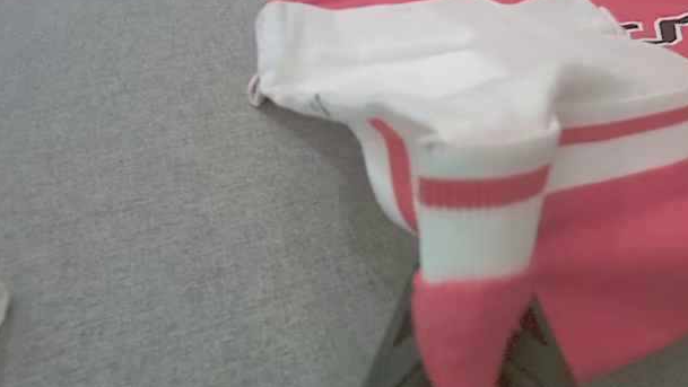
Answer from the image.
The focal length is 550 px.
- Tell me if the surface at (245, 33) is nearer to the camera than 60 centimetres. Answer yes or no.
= Yes.
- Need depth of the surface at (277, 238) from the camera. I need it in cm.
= 16.9
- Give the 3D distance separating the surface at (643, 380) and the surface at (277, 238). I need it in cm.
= 10.9
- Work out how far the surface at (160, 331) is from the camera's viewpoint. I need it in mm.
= 153
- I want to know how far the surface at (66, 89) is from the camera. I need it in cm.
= 23.3
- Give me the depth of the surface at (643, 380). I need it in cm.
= 12.7
